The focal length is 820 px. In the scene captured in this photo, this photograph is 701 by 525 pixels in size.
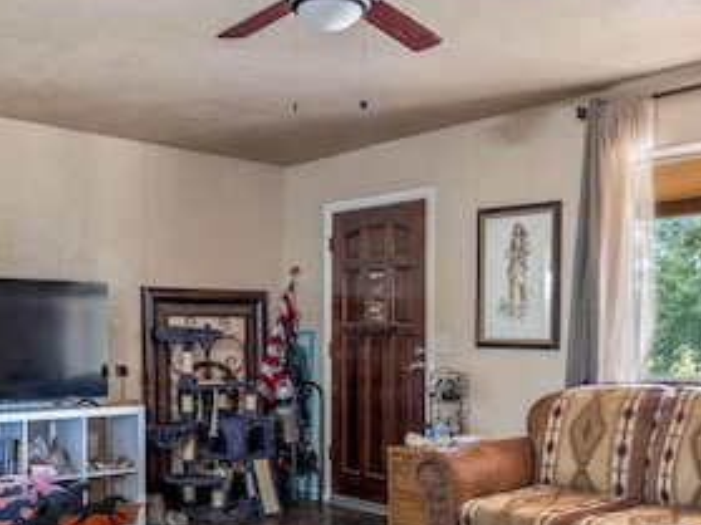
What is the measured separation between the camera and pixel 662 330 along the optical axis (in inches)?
164

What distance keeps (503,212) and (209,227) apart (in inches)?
87.3

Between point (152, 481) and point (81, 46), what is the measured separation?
2869mm

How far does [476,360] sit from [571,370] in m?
0.79

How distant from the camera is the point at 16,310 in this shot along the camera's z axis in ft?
15.6

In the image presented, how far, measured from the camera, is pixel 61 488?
4630mm

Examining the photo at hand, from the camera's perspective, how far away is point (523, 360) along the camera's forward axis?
15.4 feet

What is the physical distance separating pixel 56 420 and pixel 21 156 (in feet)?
5.35

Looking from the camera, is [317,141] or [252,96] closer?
[252,96]

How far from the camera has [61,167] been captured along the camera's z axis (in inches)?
209

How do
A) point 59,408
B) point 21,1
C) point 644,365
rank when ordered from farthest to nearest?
point 59,408 → point 644,365 → point 21,1

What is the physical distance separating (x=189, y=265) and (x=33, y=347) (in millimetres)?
1380

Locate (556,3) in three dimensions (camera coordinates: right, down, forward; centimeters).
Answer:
(79, -98, 328)

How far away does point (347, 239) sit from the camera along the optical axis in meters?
5.90

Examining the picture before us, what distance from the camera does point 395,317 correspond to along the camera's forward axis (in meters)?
5.49

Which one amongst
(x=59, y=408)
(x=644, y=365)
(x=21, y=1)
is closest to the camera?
(x=21, y=1)

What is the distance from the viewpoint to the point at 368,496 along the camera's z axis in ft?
18.3

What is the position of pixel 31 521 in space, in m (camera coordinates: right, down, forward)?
(-1.76, 1.43, 4.41)

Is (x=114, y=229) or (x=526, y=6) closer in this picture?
(x=526, y=6)

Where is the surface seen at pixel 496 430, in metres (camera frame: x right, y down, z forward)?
(0.87, 1.02, 4.83)

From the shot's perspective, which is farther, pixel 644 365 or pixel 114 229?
pixel 114 229

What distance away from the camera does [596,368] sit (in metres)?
4.17

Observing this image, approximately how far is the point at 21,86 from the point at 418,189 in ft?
7.92
